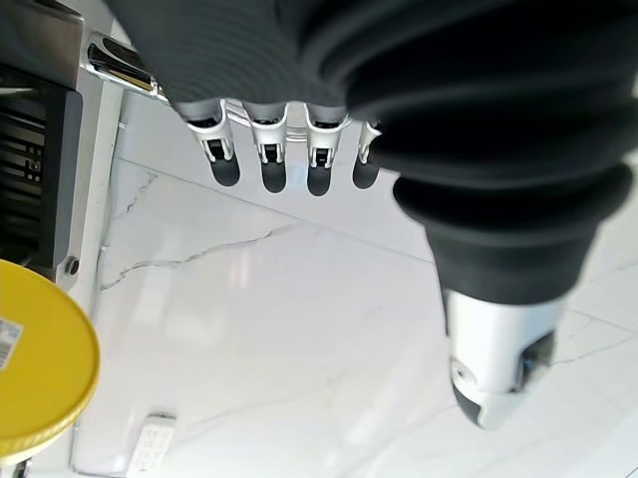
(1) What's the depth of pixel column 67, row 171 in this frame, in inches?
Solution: It's roughly 13.4 in from the lens.
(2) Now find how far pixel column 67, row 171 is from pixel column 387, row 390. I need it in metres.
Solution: Roughly 0.785 m.
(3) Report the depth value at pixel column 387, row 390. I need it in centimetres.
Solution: Somewhere near 81.2 cm.
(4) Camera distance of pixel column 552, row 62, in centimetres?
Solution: Maybe 4.0 cm.
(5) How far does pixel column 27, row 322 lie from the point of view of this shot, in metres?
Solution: Looks like 0.273 m.
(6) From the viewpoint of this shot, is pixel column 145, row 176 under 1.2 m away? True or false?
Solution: True.
